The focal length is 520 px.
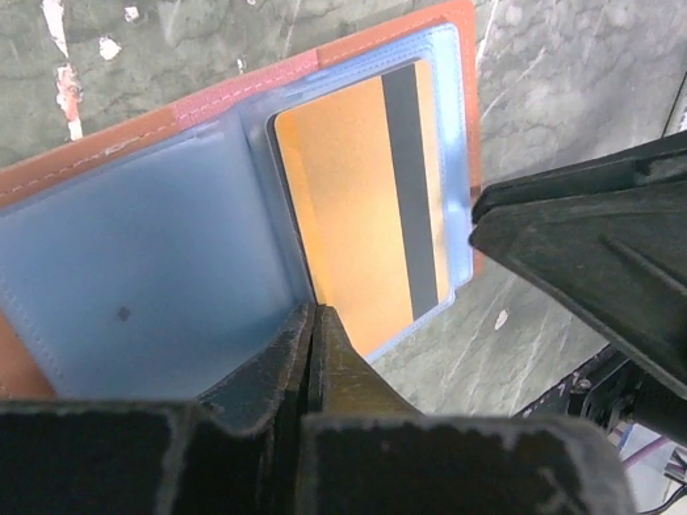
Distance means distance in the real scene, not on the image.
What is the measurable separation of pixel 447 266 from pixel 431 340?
42 millimetres

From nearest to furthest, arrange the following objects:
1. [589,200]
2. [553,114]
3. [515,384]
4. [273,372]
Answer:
1. [273,372]
2. [589,200]
3. [553,114]
4. [515,384]

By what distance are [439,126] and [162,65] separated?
0.278ft

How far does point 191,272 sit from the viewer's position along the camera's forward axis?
0.121 meters

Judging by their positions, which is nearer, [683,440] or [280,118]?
[280,118]

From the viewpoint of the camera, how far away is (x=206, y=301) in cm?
12.6

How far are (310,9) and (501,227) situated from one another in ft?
0.262

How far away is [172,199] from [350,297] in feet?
0.211

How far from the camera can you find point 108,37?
4.06 inches

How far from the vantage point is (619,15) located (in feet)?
0.773

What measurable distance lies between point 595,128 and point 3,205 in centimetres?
25.0

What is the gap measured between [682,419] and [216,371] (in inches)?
14.14

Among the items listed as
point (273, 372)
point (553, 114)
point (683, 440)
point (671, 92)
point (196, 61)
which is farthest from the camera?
point (683, 440)

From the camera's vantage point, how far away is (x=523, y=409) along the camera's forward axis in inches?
11.80

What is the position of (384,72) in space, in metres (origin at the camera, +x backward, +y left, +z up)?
(-0.139, -0.011, 0.050)

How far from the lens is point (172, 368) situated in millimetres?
125

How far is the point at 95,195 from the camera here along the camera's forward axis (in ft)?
0.344

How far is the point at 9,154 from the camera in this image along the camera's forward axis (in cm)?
9.8

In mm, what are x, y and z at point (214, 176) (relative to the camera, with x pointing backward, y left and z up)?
(-119, 30, 19)

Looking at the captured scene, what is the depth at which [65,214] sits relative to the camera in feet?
0.335

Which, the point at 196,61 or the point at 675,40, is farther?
the point at 675,40

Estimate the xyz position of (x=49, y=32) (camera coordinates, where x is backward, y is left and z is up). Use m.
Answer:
(-0.096, 0.056, 0.043)

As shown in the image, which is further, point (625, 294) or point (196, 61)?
point (625, 294)
